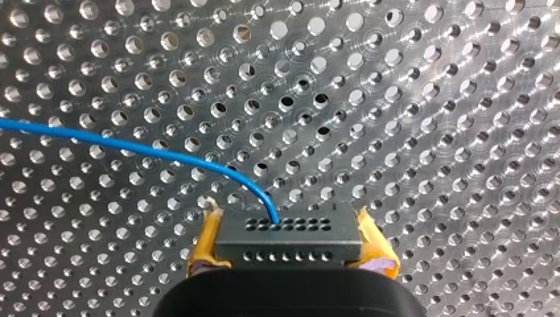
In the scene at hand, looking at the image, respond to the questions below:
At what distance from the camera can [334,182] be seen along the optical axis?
249 mm

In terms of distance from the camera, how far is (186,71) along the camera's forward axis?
0.737ft

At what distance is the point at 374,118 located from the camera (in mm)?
231

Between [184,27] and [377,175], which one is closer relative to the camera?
[184,27]

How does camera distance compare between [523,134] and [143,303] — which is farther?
[143,303]

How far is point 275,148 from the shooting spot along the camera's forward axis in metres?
0.241

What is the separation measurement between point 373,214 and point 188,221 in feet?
0.401

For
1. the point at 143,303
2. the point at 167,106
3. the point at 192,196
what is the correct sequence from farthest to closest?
1. the point at 143,303
2. the point at 192,196
3. the point at 167,106

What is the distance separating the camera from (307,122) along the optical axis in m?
0.234

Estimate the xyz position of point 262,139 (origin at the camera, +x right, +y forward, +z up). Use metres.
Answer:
(-0.012, 0.241, 0.018)

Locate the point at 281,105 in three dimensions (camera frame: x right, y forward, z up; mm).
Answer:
(0, 230, 37)

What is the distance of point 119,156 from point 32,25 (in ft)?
0.278

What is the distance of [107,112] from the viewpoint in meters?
0.237

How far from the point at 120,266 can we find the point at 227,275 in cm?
23.0

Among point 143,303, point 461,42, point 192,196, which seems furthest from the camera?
point 143,303

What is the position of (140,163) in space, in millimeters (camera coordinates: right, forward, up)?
(-88, 250, 4)

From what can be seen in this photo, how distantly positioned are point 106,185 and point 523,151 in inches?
10.15

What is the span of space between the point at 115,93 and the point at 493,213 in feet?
0.793

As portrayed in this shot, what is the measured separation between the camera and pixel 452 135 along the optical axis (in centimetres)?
23.2

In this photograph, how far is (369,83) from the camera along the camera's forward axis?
0.222m

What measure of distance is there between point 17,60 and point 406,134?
22.7 centimetres

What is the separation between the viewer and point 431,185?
0.247 m
